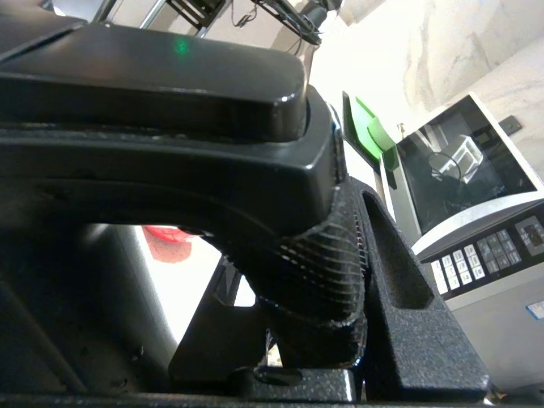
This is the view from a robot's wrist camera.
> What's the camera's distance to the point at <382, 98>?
145.8 centimetres
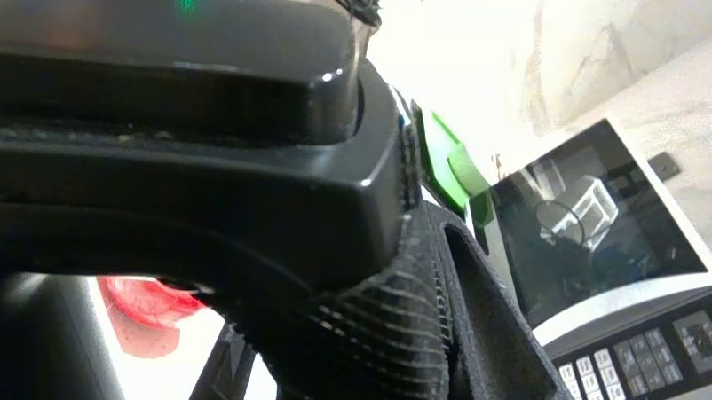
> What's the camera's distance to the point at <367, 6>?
124.9 centimetres
